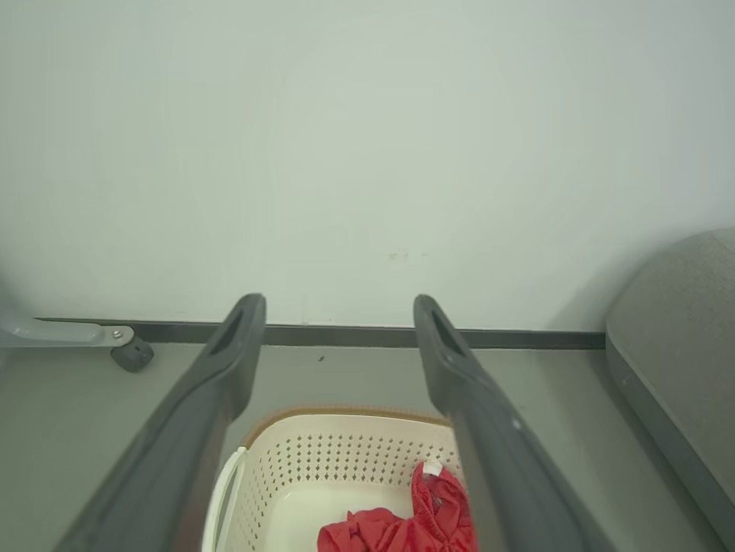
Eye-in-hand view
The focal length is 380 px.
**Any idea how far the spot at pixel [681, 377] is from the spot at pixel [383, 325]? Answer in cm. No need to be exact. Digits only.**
44

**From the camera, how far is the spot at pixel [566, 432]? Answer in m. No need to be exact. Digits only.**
0.61

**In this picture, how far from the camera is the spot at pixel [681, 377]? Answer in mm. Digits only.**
524

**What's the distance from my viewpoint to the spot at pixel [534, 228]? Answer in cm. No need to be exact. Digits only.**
59

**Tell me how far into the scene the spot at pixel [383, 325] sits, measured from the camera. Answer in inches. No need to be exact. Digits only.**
27

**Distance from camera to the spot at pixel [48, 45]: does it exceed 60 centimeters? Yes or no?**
no

